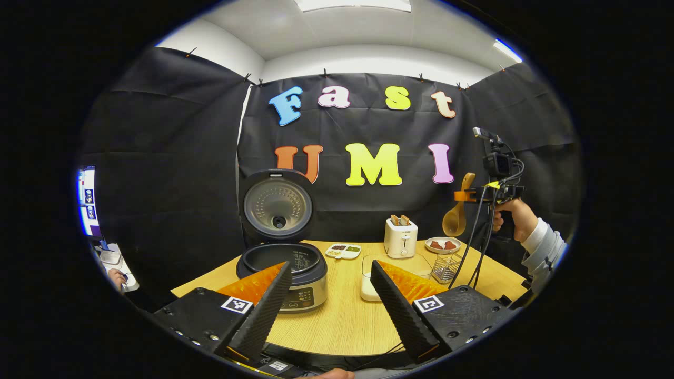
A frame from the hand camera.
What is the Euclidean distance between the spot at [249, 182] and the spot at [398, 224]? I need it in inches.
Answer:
24.1
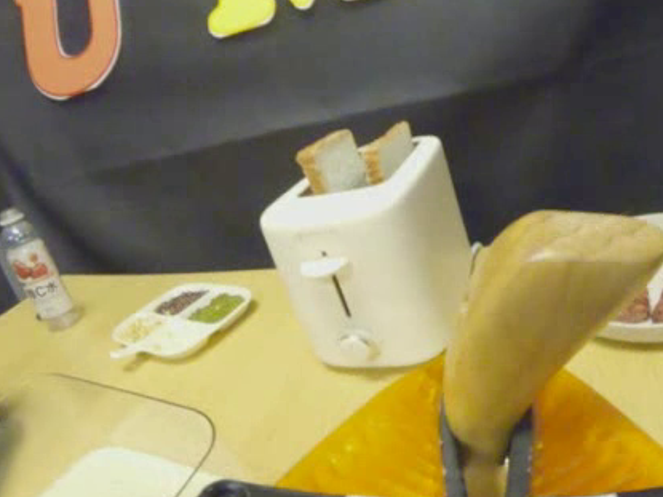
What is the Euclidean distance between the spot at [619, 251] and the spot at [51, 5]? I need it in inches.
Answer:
41.3
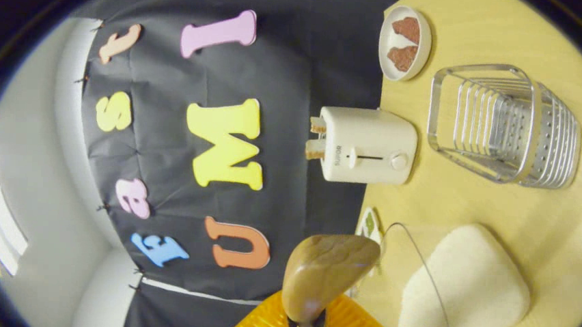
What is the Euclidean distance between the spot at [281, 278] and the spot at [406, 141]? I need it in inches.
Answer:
35.9
